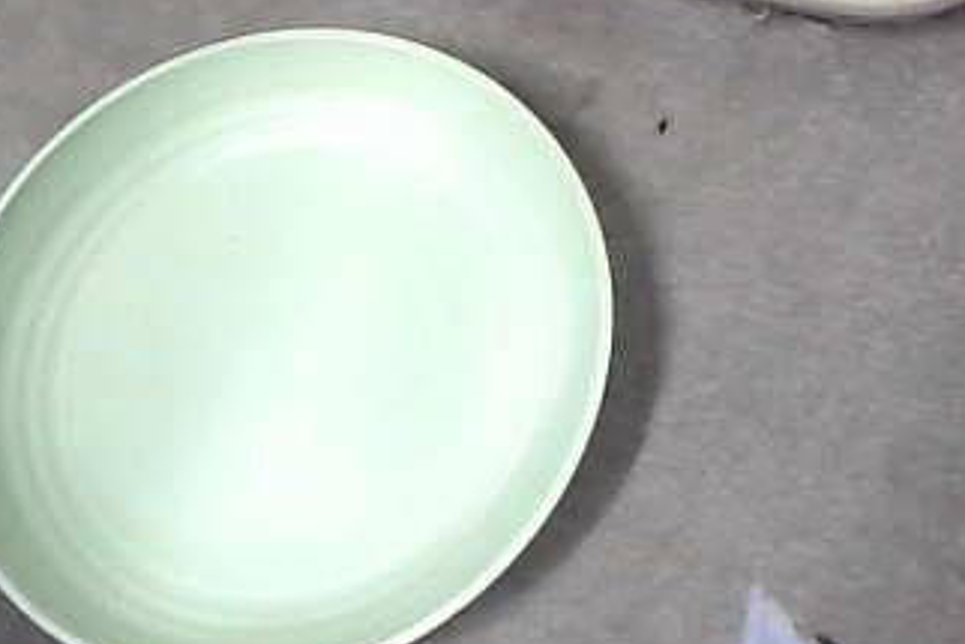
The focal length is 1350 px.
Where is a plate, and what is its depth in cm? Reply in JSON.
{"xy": [277, 351], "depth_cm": 39.2}
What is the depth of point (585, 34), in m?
0.409
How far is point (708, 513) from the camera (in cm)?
34.8
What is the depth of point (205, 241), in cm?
40.9
